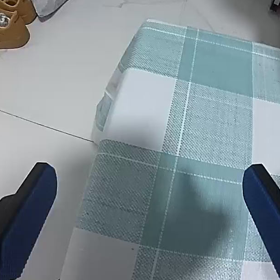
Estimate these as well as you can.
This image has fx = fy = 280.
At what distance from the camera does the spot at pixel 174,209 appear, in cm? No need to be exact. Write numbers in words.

Nineteen centimetres.

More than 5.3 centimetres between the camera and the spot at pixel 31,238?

Yes.

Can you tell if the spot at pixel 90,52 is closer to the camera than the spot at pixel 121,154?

No.

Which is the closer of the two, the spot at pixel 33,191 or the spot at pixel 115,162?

The spot at pixel 33,191.

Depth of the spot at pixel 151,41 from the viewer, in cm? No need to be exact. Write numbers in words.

Twenty-seven centimetres.

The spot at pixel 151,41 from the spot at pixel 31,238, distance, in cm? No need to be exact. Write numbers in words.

Twenty-three centimetres.

